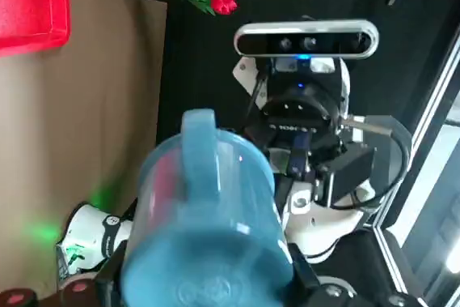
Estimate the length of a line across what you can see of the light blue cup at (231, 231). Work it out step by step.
True size ~ 6.2 cm
Edge pixels: (136, 213), (285, 242)
Size in the image = sqrt((285 - 136)**2 + (242 - 213)**2) = 152 px
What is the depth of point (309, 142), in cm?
26.1
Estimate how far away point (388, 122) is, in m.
0.330
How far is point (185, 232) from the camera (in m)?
0.109
